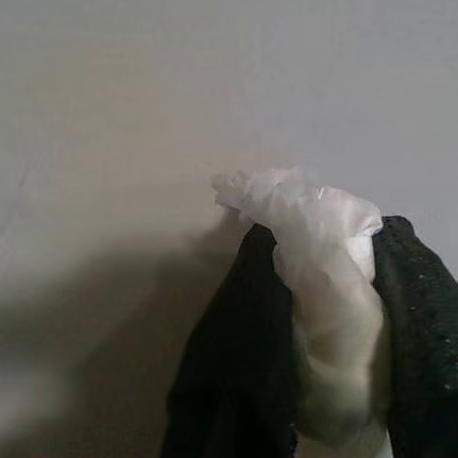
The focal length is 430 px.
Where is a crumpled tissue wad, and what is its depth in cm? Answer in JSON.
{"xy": [315, 268], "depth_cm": 6.8}
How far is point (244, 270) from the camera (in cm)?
6.9
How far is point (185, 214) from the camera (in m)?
0.106
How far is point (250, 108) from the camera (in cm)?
11.7
